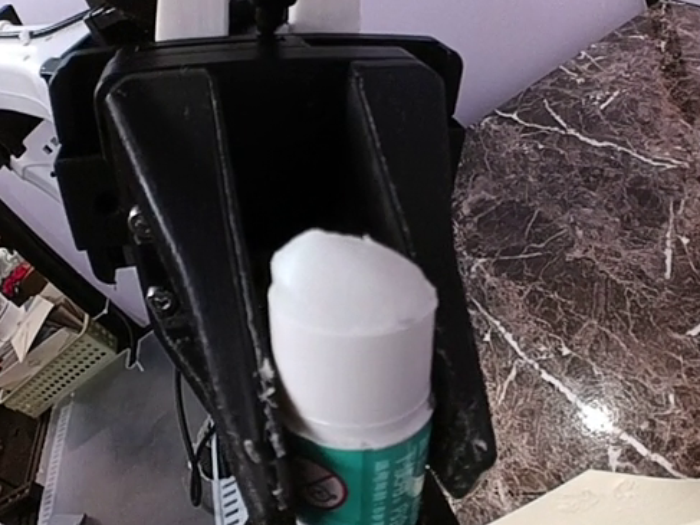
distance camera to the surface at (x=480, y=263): 462 mm
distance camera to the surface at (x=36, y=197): 592 mm
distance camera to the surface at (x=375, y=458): 57 mm
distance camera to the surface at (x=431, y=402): 63 mm
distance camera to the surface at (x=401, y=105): 88 mm
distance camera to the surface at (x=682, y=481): 236 mm
